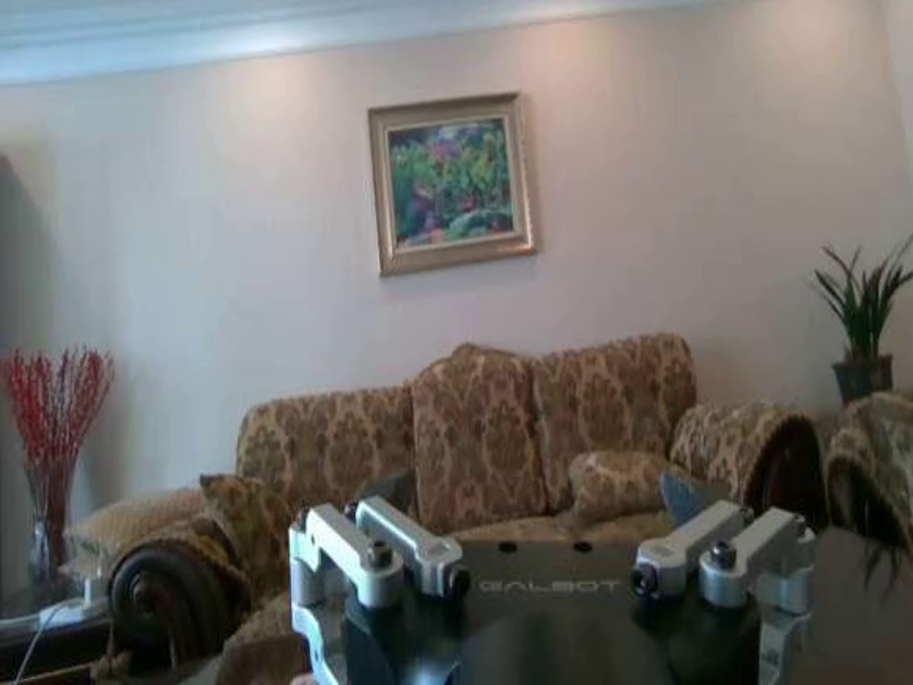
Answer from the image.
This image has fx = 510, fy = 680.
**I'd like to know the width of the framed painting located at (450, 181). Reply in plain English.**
From the image, the width of the framed painting located at (450, 181) is estimated at 76.9 cm.

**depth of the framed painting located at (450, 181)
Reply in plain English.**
Relative to the camera, the framed painting located at (450, 181) sits at a depth of 260.9 cm.

